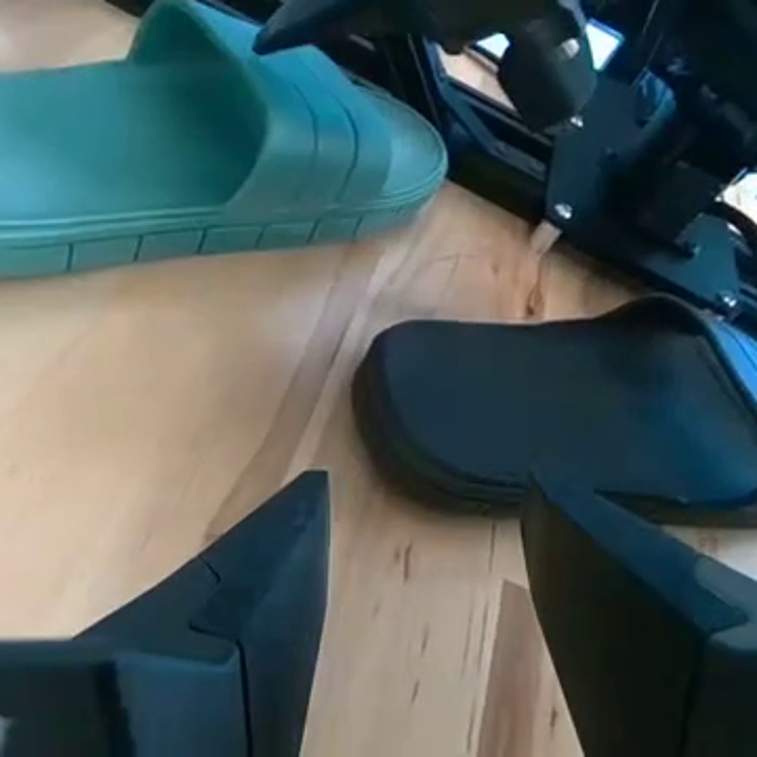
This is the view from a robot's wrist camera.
Up or down, in the image from the gripper's camera, to point the fingers at the sage green slide near (106, 137)? Return JSON.
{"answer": "up"}
In 3D, how far are the fingertips from the black slide near (608, 411)? Answer in centimeters. A rough figure will do. Return JSON.
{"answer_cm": 22}
Along the approach axis, how far is the sage green slide near (106, 137) ahead of the jaws? Answer in centimeters. A rough figure will do. Return JSON.
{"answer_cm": 22}
Left or right: which way must the jaws travel to line up with the sage green slide near (106, 137)? Return JSON.
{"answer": "left"}
